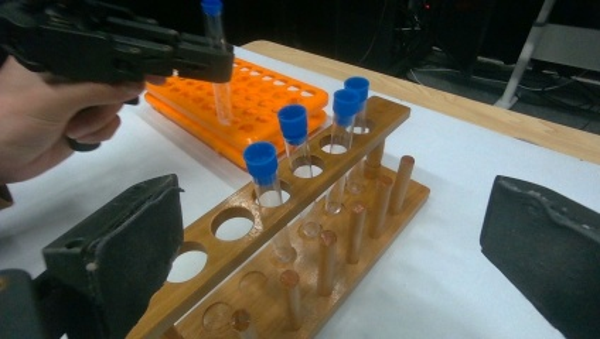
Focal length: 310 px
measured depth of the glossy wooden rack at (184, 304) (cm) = 13.4
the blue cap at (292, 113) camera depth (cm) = 17.4
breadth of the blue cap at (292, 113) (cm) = 1.4
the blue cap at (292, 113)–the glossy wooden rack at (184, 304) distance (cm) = 10.9
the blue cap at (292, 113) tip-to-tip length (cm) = 2.1
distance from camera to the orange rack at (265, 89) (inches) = 14.3
